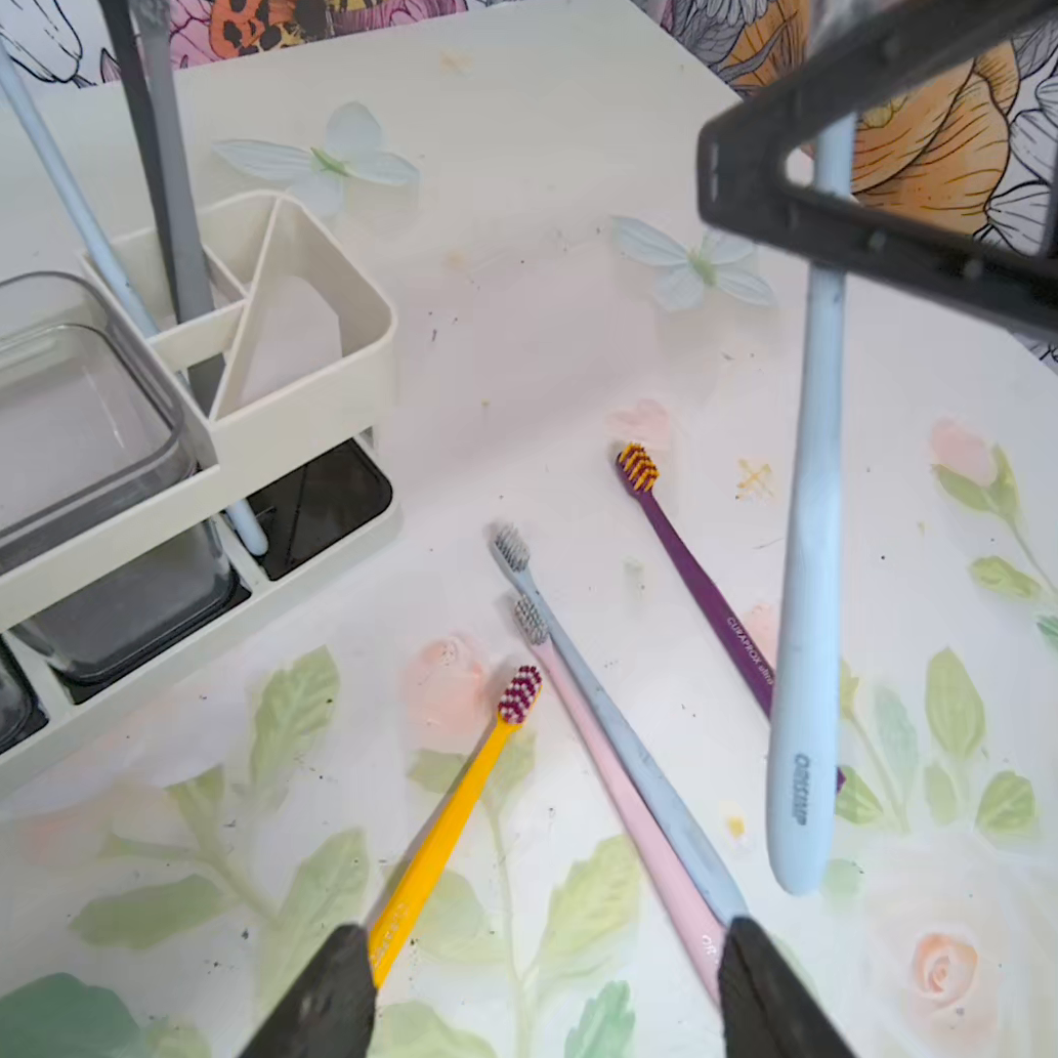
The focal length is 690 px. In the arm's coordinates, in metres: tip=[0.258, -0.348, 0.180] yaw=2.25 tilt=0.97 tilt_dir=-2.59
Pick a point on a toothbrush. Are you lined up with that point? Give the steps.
Toothbrush: at (697, 930)
Spot straight below the gripper: (466, 970)
Gap right in the picture ≈ 0.086 m
Gap up in the picture ≈ 0.011 m
Picture right, in the arm's axes = (cos(yaw), sin(yaw)) = (cos(2.25), sin(2.25)) = (-0.628, 0.778)
Picture up, in the arm's axes = (-sin(yaw), cos(yaw)) = (-0.778, -0.628)
Move = gap right × picture right + gap up × picture up = 0.086 × (-0.628, 0.778) + 0.011 × (-0.778, -0.628) = (-0.063, 0.060) m
Target = tip + move = (0.258, -0.348) + (-0.063, 0.060) = (0.195, -0.288) m
Distance to move = √((-0.063)² + 0.060²) = 0.087 m
Lined up (within 0.02 m)? 0.087 ≥ 0.02, so no
